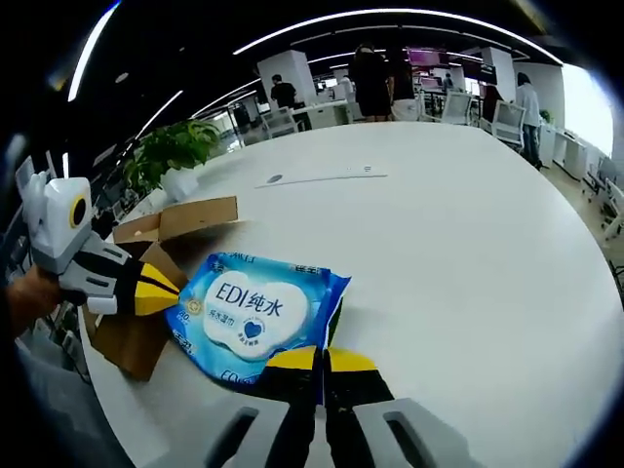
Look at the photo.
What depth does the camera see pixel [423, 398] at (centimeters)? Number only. 10.5
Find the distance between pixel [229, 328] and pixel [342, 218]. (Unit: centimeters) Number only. 19.6
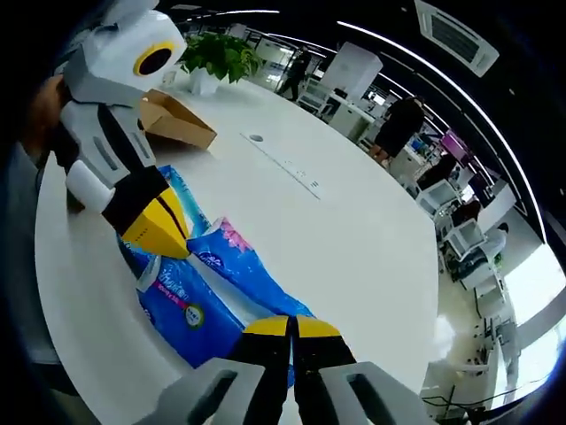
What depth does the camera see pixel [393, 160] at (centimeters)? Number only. 243.7
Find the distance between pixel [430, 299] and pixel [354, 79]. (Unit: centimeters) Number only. 557.5
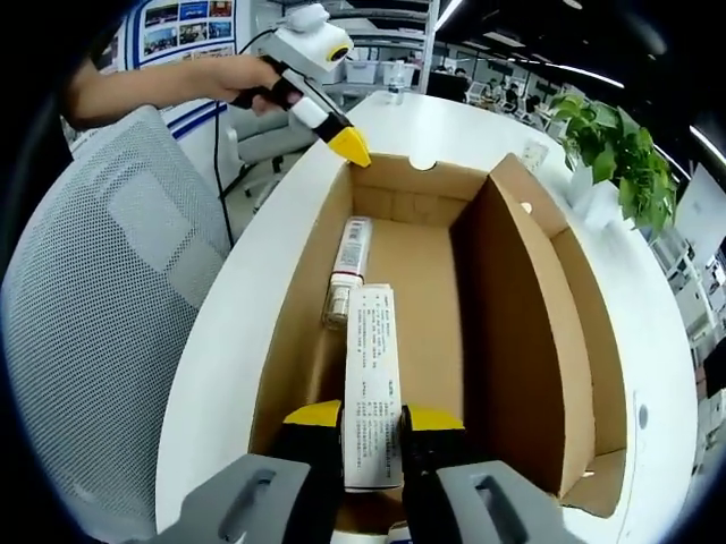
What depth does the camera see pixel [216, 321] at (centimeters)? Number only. 19.9
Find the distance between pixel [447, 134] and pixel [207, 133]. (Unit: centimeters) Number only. 160.1
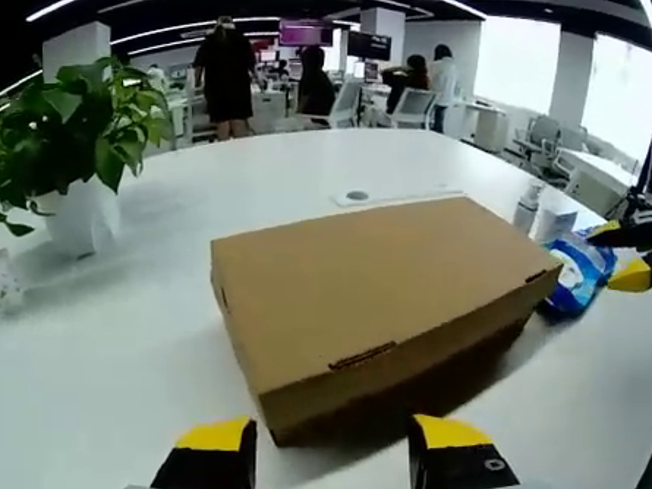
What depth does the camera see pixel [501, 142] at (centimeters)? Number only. 424.7
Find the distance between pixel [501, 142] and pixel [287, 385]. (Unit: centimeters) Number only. 529.3
